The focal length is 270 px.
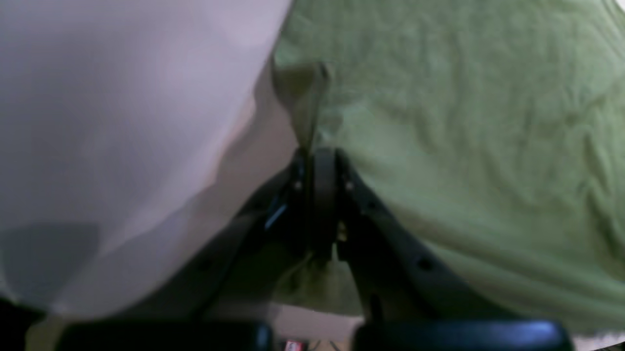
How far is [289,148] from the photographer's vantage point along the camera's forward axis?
0.181 meters

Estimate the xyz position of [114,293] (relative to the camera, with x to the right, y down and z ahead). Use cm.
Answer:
(-11.6, 6.6, 15.0)

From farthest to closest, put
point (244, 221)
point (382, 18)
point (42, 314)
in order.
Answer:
point (382, 18) → point (42, 314) → point (244, 221)

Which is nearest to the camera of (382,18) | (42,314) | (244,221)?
(244,221)

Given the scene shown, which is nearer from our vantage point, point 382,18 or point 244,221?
point 244,221

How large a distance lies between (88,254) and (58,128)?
7.2cm

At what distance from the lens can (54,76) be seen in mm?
143

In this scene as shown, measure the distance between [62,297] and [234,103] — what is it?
146 mm

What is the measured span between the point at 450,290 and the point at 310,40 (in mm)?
174

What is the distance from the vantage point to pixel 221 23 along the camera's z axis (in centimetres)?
16.9

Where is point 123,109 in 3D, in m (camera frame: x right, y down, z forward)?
(-0.113, -0.040, 0.153)

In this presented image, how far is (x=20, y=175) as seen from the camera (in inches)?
5.48

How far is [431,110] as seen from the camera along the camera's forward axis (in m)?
0.179

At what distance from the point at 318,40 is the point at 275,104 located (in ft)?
0.175

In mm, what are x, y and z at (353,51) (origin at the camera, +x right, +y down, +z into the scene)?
(25, -88, 182)

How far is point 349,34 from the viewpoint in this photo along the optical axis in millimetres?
186

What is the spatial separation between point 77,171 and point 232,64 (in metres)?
0.108

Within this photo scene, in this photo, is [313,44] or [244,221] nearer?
[244,221]

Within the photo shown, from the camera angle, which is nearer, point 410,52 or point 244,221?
point 244,221

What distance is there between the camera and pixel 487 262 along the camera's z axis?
0.506 ft

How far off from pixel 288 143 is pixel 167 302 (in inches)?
5.42

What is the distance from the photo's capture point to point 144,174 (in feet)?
0.513

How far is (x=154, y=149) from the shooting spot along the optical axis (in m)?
0.158
